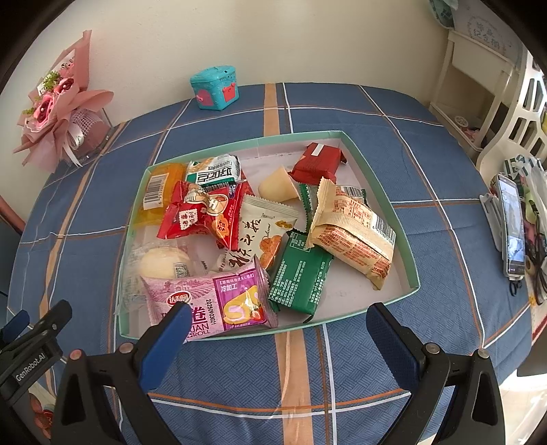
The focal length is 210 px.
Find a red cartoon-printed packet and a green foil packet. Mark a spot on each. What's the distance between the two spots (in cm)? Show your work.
Red cartoon-printed packet: at (202, 216), depth: about 18.4 cm
Green foil packet: at (301, 277), depth: about 17.0 cm
Gap in the image plane: about 10.3 cm
Depth gap = 18.4 - 17.0 = 1.4 cm
Distance = sqrt(gap in the image plane^2 + depth gap^2) = sqrt(10.3^2 + 1.4^2) = 10.4 cm
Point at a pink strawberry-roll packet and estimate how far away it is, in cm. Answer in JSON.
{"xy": [212, 298], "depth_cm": 14.3}
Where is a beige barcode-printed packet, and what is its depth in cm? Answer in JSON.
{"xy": [352, 233], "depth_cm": 15.1}
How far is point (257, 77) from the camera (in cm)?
40.3
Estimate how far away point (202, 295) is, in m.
0.141
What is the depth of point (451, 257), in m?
0.194
